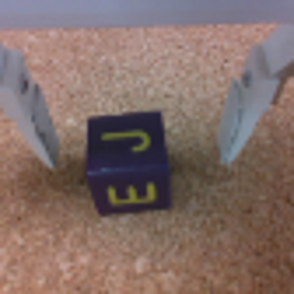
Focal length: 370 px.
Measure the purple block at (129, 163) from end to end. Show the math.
Actual size ≈ 4.3 cm
Edges: (129, 117), (129, 211)
Size in pixels = 211 − 117 = 94 px
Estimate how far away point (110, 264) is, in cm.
16.1
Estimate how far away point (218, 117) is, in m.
0.21
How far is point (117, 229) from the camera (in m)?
0.17
